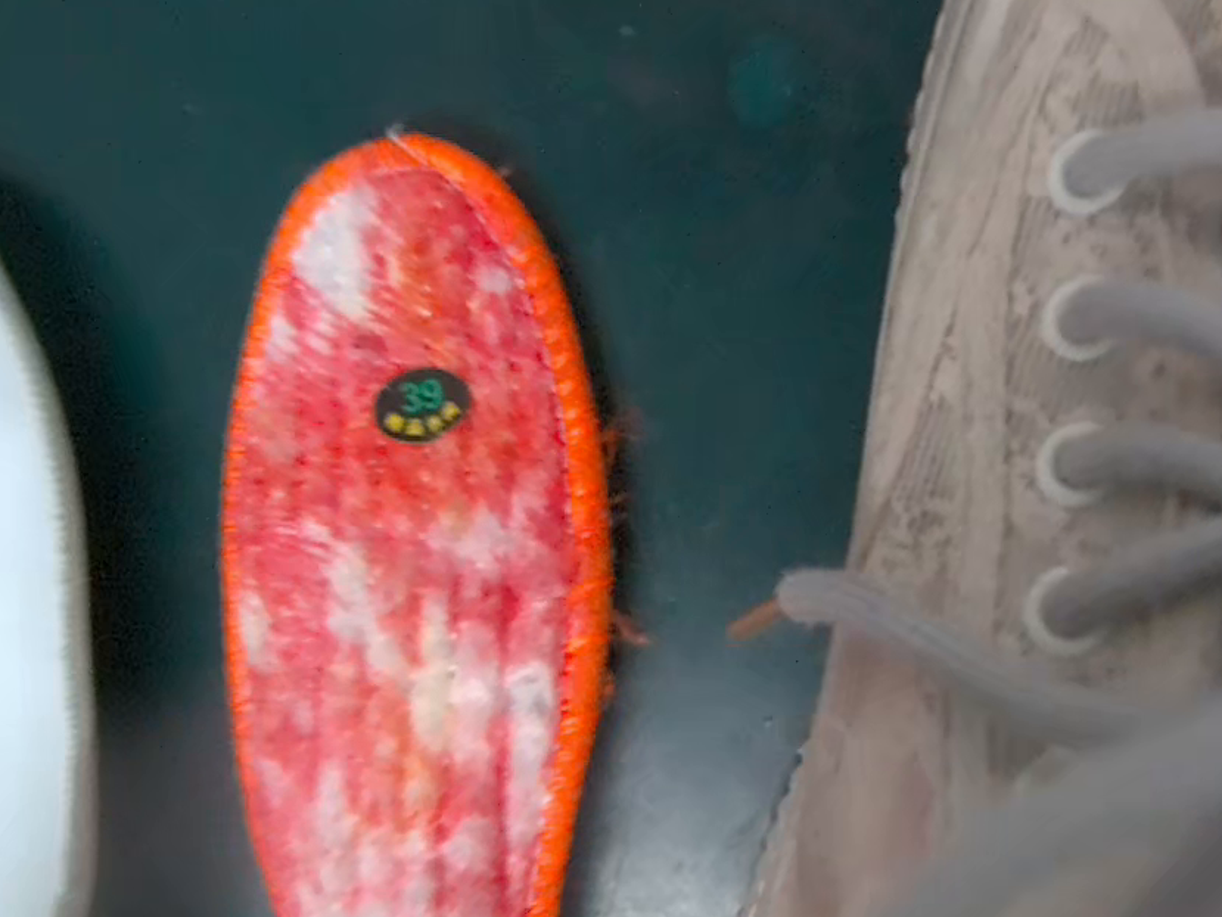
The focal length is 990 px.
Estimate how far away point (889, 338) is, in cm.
12.5
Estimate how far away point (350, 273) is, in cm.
17.5
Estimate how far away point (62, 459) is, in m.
0.179
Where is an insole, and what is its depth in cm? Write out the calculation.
Location: (417, 493)
Edge pixels: (233, 713), (600, 705)
Apparent size = sqrt((600 - 233)^2 + (713 - 705)^2) = 367 px
Physical size: about 6.8 cm
Distance from the camera = focal length * physical size / apparent size = 990 * 6.8 / 367 = 18.3 cm
